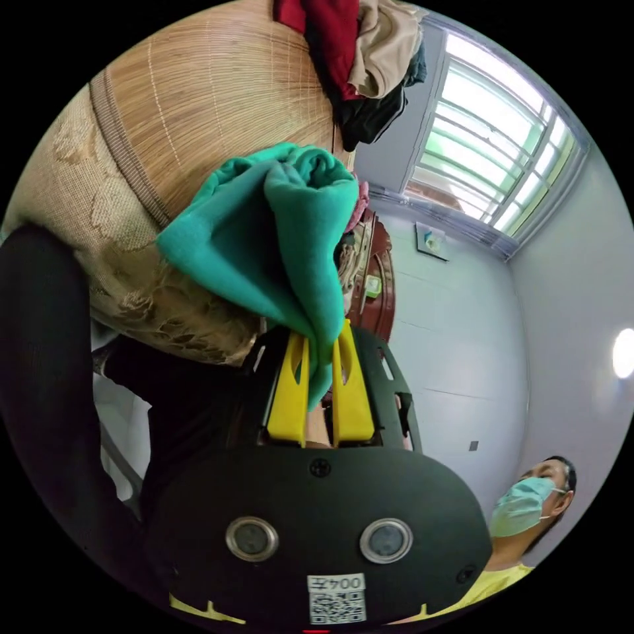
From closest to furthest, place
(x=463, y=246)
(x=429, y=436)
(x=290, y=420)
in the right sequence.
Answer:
(x=290, y=420)
(x=429, y=436)
(x=463, y=246)

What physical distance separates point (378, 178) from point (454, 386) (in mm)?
2490

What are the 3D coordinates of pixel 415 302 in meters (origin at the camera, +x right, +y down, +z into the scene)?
(0.974, -0.198, 1.716)

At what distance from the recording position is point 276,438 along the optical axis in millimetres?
60

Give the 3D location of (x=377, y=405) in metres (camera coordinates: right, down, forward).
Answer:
(0.024, 0.034, 0.070)

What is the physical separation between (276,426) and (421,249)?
8.042 ft

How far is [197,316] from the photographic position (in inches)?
7.54

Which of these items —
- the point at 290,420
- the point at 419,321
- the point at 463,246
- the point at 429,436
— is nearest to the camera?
the point at 290,420

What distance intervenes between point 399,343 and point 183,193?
1.71m

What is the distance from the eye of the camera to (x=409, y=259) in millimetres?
1920

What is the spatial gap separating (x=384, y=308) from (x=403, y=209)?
5.234 ft

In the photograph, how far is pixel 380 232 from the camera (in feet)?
6.41

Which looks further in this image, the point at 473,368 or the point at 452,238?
the point at 452,238

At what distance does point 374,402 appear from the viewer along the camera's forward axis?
0.233 feet

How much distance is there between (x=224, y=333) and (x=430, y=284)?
2.10 metres

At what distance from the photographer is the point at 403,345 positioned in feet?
5.11

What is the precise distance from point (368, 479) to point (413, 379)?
1.69m

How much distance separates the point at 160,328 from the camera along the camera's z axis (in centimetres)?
16.9

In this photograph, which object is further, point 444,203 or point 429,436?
point 444,203

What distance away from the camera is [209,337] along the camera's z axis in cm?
23.9

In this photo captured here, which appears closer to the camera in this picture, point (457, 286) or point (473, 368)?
point (473, 368)

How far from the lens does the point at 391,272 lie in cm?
177.9

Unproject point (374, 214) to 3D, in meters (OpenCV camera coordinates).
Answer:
(0.671, -1.290, 1.951)
